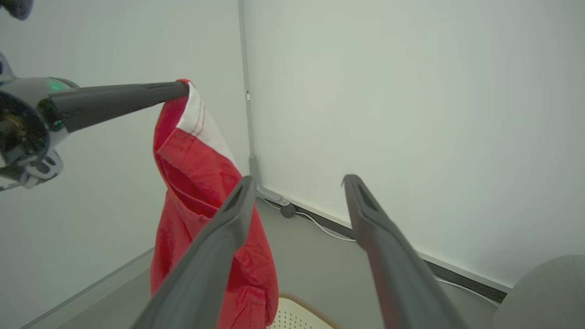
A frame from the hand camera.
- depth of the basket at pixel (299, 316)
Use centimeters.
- The camera is 42.5 centimeters from the basket at pixel (299, 316).
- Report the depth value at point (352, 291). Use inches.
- Approximately 22.8 inches.
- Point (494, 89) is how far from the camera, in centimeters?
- It's 43.5 centimeters away.
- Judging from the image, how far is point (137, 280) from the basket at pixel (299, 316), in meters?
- Around 0.473 meters.
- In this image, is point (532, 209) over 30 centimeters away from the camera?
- Yes
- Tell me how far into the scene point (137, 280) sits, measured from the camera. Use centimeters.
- Close to 60.0 centimeters.
